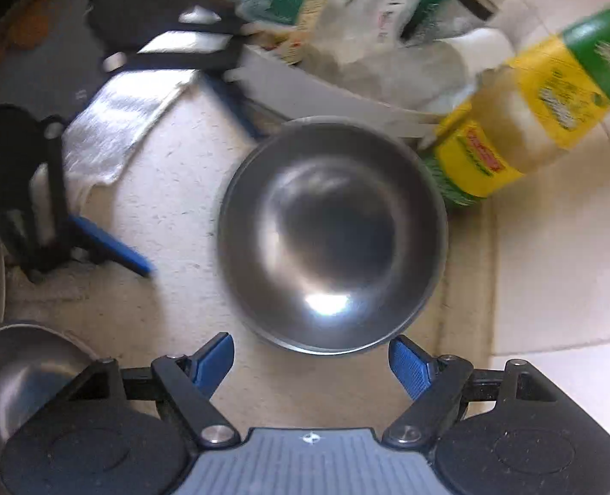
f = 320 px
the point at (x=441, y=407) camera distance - 6.1 centimeters
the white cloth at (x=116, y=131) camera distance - 19.0 centimeters
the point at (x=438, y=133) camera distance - 19.7 centimeters
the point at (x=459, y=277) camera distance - 23.0 centimeters
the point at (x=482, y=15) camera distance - 23.2 centimeters
